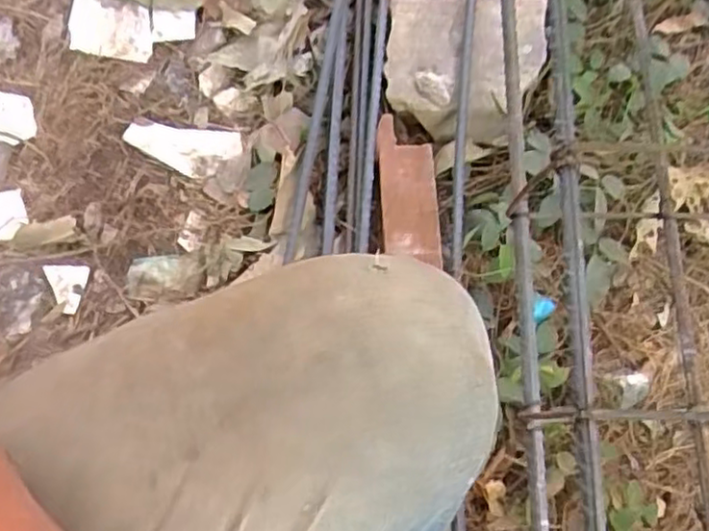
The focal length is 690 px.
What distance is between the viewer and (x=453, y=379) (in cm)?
24.6

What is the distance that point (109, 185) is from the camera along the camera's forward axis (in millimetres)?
688

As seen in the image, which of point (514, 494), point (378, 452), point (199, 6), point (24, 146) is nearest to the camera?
point (378, 452)

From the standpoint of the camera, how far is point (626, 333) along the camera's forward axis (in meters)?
0.662

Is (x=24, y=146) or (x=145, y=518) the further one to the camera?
(x=24, y=146)

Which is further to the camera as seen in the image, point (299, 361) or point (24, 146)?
point (24, 146)

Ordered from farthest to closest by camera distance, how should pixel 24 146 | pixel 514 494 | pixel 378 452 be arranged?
pixel 24 146, pixel 514 494, pixel 378 452

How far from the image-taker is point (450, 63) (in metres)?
0.713

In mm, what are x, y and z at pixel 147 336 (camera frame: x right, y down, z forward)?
(-83, 28, 277)

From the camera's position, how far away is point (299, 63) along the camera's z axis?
0.747 meters

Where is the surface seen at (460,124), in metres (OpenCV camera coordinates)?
(0.109, -0.145, 0.713)

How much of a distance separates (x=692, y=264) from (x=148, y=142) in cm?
55.8

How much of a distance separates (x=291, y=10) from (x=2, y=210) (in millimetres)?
365

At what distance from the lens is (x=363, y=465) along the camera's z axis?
0.783 ft

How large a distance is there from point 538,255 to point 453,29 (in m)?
0.251

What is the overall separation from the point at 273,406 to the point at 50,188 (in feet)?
1.785

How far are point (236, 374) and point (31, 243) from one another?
507 mm

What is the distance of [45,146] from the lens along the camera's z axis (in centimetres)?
69.8

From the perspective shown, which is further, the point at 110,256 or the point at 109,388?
the point at 110,256

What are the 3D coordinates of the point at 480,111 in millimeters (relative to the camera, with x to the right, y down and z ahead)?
(127, -156, 700)

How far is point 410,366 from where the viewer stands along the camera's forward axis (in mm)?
240

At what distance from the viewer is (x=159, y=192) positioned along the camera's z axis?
0.691 meters

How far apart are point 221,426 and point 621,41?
2.196 ft
